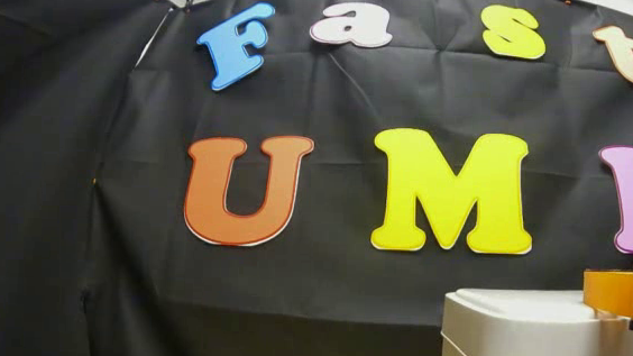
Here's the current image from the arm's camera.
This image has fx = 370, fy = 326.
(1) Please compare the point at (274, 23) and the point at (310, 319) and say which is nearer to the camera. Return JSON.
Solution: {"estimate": "point at (310, 319)"}
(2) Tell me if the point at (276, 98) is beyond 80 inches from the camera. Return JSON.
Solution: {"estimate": false}
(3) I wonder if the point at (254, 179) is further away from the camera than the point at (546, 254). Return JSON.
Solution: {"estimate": true}
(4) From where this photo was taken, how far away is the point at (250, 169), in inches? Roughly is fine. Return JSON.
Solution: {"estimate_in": 31}
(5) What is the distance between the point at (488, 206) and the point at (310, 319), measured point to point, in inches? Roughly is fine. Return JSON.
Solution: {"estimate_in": 17}
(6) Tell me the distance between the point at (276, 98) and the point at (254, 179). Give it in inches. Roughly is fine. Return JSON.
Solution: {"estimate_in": 10}
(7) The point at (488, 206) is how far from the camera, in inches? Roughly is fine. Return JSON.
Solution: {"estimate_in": 26}
